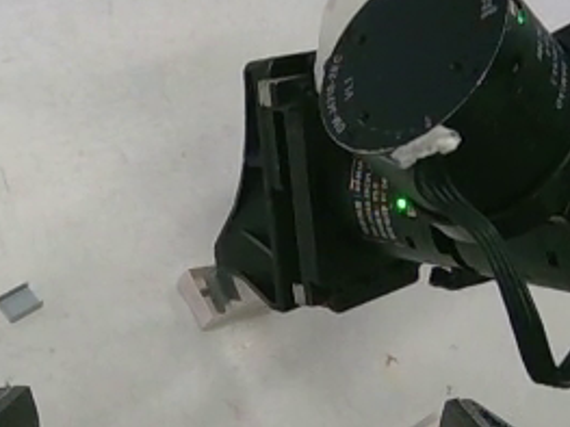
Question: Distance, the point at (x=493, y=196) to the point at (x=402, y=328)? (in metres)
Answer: Around 0.270 metres.

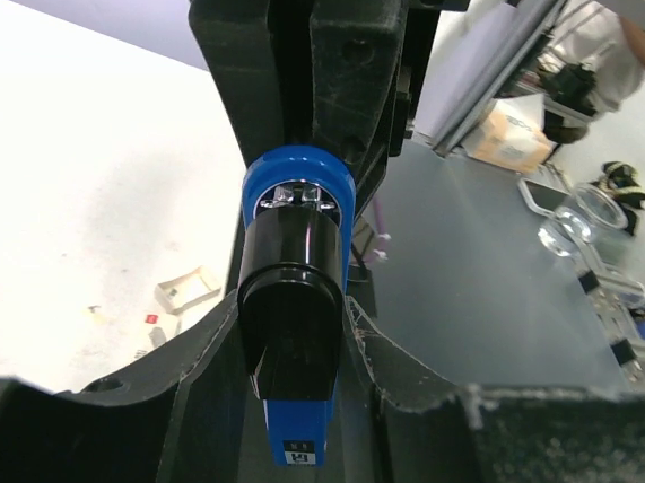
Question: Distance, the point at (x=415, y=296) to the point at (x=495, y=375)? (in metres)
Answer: Around 0.125 metres.

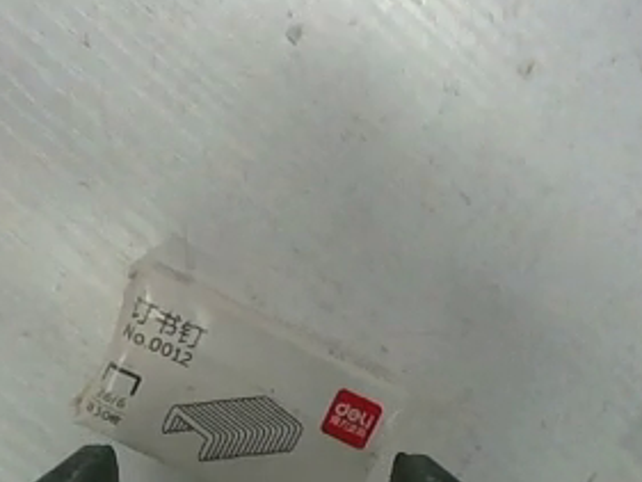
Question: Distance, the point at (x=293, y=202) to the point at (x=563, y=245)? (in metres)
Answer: Around 0.049 metres.

